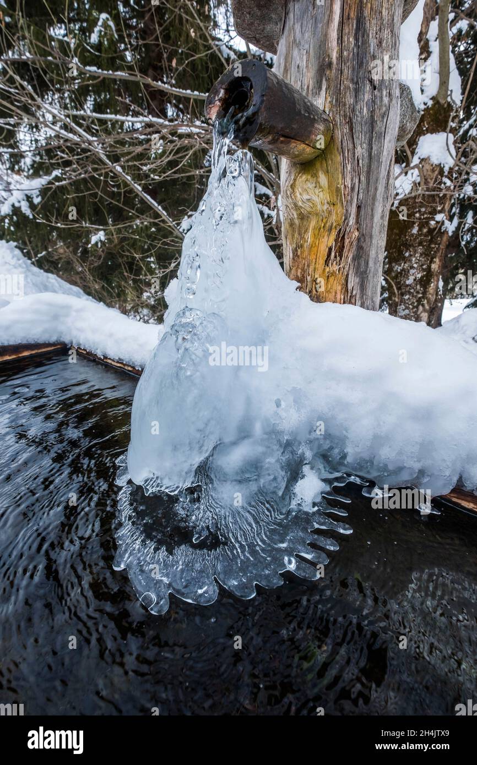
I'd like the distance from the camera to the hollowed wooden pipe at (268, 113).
approx. 69.8 cm
